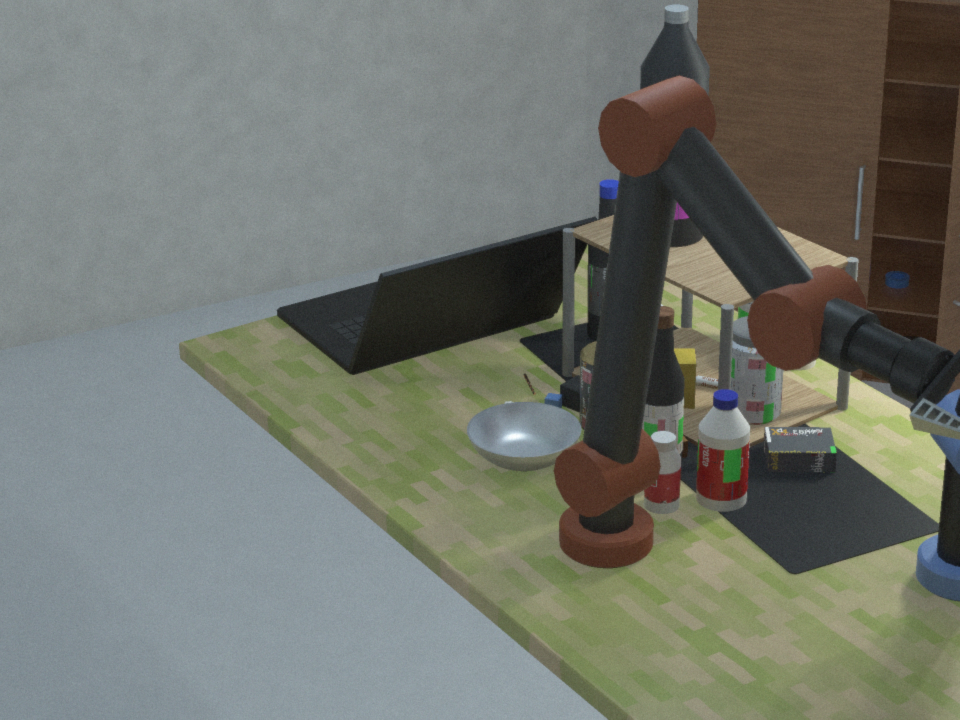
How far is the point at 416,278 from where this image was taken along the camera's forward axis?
9.464 feet

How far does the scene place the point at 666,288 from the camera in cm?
324.7

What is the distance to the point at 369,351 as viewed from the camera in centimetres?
298.0

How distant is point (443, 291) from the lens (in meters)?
2.948

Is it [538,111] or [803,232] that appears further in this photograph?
[538,111]

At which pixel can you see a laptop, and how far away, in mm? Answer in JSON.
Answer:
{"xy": [438, 302], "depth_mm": 2965}

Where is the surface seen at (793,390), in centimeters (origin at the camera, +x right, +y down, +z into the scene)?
(42.4, 4.1, 293.5)

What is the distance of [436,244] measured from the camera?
561.7 centimetres

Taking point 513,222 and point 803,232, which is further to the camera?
point 513,222

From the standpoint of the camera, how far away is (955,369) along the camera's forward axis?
216.6cm

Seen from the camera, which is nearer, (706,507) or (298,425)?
(706,507)

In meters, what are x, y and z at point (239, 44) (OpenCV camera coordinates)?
(-0.569, -0.746, 5.137)

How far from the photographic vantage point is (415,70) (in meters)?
5.380

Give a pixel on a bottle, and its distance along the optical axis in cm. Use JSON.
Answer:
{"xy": [723, 455], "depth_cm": 263.2}

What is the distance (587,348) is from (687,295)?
1.026 ft

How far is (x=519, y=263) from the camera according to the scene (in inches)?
117.64

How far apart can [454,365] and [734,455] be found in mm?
537

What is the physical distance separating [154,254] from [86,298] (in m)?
0.195

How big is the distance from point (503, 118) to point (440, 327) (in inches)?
102.18
